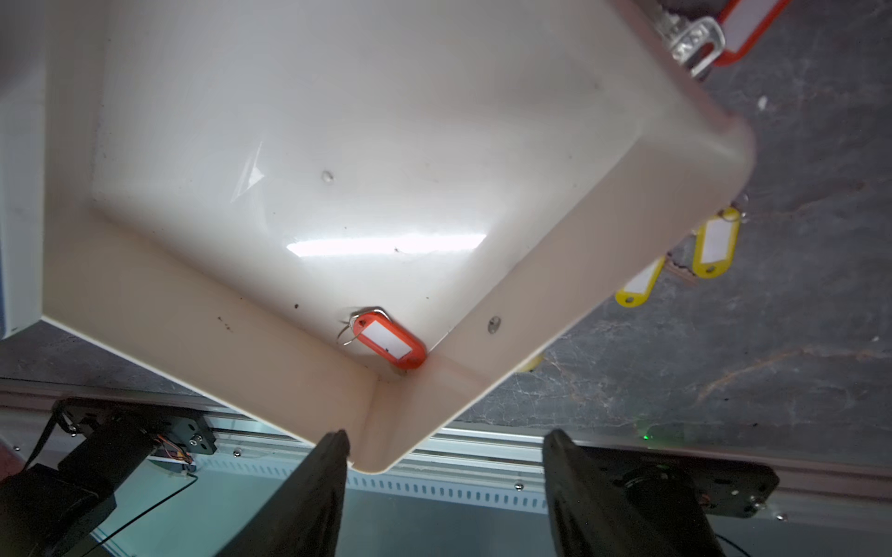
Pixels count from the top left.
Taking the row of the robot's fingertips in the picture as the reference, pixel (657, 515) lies below it.
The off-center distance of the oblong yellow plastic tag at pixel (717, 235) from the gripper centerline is 17.8 cm right.
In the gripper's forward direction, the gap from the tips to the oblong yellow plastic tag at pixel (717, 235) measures 13.0 cm.
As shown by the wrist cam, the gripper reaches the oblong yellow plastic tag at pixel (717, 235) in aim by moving up.
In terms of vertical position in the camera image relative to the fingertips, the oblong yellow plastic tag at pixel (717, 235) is further up.
